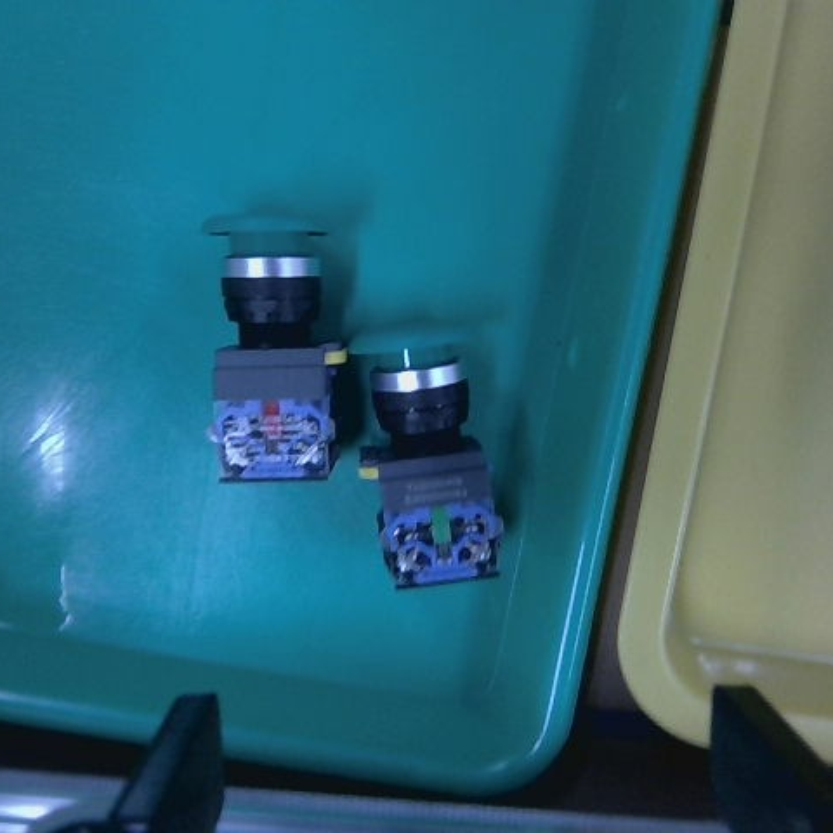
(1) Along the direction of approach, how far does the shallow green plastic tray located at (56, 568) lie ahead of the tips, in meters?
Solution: 0.123 meters
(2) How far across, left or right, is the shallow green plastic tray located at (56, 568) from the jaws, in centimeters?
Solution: 13.4 centimeters to the left
